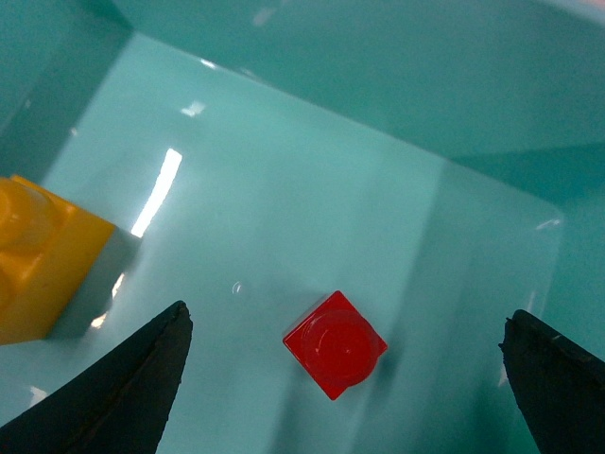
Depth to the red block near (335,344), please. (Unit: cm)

13.0

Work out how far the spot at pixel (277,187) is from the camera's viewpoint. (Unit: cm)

19.6

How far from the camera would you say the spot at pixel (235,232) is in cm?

19.0

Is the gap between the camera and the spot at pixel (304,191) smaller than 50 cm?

Yes.

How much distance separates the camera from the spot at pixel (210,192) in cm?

19.3

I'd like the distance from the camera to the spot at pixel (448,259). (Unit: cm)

19.5

